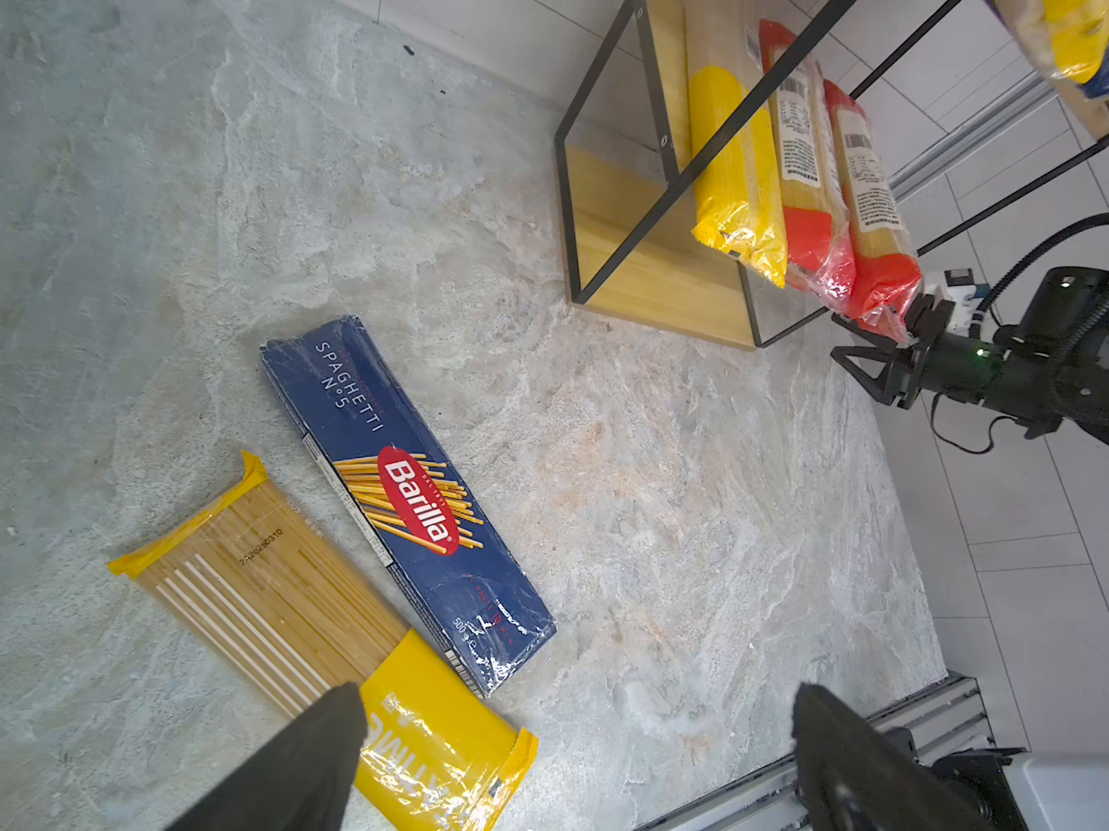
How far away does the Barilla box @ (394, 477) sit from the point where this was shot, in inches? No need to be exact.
13 in
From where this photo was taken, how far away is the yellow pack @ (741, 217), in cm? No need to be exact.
34 cm
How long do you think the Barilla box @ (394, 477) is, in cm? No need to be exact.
27 cm
